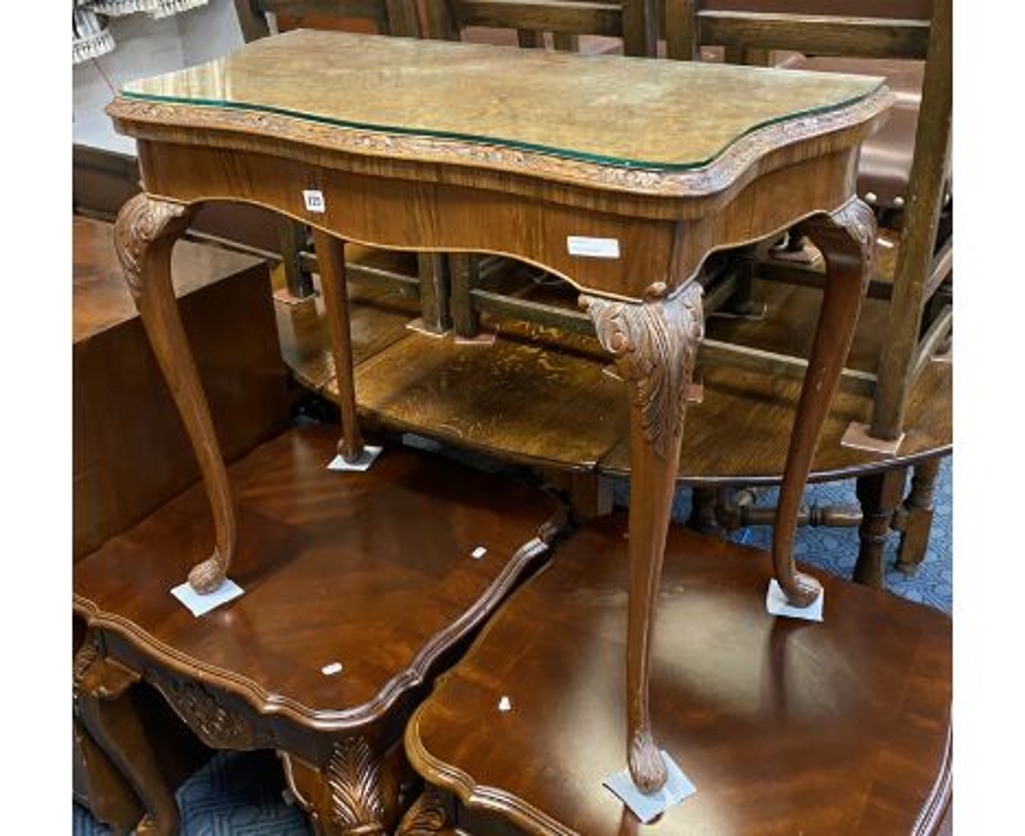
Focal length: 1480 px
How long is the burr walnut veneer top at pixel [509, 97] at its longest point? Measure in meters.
Approx. 0.79 meters.
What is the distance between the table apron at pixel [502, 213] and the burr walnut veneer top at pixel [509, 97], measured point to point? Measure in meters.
Approx. 0.17 meters.
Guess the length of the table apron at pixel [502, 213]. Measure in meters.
Approx. 0.69 meters.
